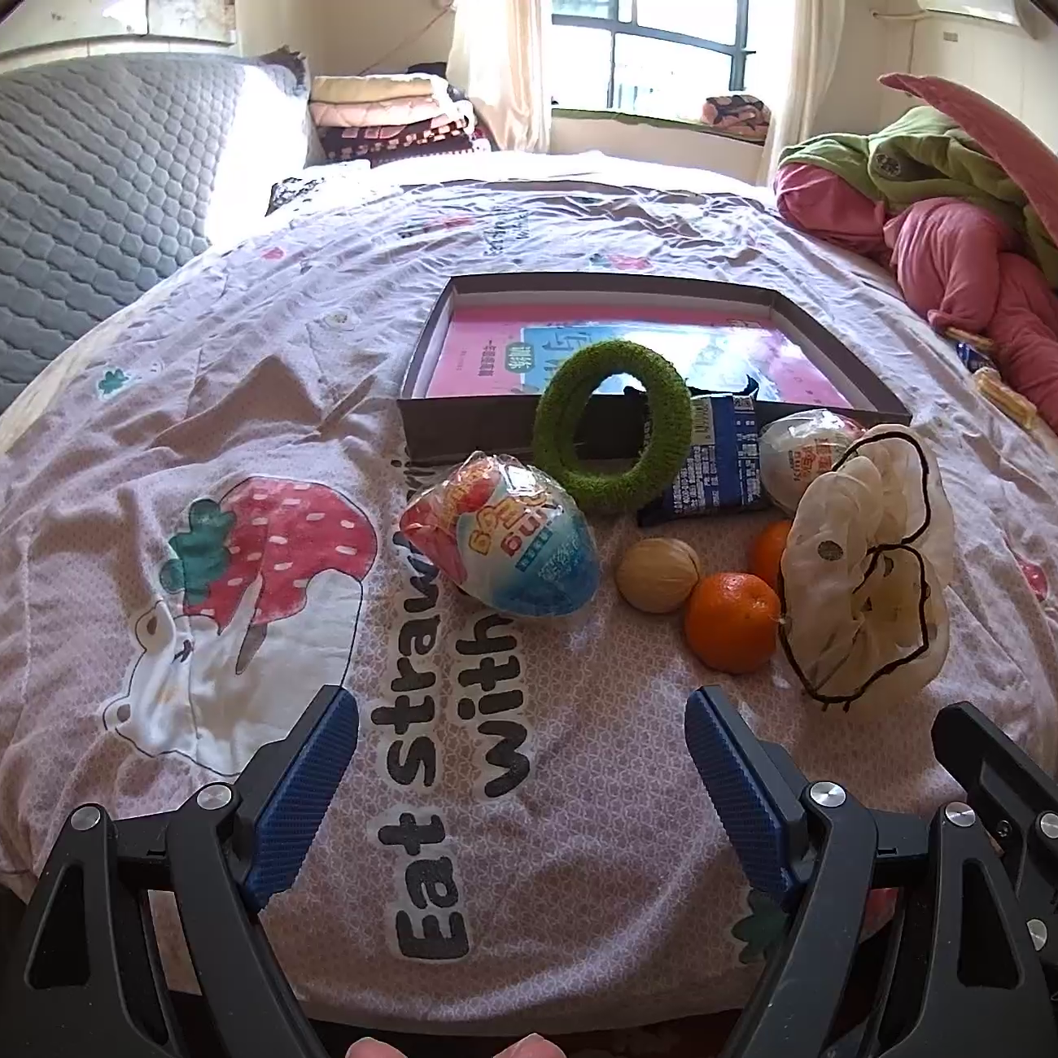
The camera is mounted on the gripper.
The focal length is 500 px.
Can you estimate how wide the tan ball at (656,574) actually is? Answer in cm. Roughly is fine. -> 3 centimetres
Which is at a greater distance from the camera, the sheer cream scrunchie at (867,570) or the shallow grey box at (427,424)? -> the shallow grey box
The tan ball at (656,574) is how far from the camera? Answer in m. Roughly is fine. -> 0.19 metres
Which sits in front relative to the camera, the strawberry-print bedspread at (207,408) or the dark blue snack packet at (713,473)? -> the dark blue snack packet
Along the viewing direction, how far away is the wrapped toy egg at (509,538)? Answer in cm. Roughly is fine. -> 17 centimetres
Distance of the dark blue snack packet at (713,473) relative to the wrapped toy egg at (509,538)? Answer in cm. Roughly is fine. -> 11 centimetres
